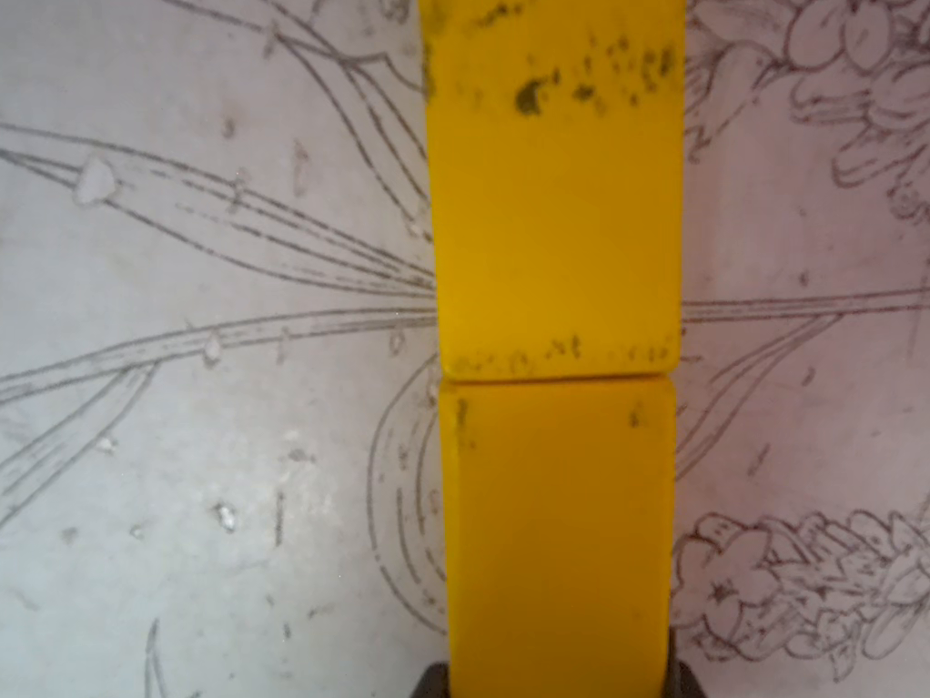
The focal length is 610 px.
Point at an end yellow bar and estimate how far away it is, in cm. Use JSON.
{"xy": [559, 526], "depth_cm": 7.9}
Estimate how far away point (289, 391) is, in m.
0.089
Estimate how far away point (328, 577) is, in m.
0.095
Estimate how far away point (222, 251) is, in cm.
8.4
